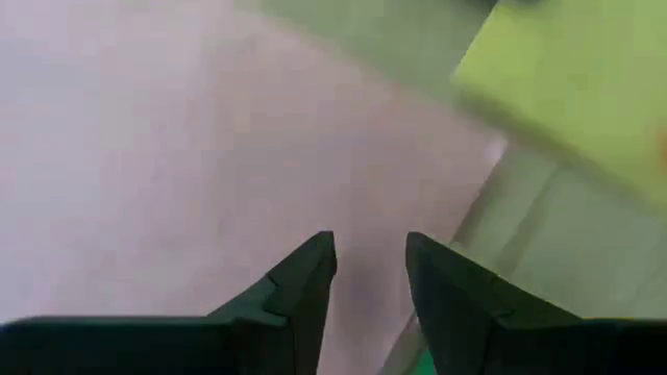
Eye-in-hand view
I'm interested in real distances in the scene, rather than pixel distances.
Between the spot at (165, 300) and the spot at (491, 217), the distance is 12.2 centimeters.
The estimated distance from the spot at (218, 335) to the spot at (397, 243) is 9.4 centimeters.
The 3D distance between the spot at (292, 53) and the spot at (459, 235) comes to 9.1 centimeters.
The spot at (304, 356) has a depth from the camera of 6.7 centimeters.
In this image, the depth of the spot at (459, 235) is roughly 12.3 centimeters.
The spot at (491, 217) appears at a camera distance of 12.3 centimeters.
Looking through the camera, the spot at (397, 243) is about 12.1 centimeters away.
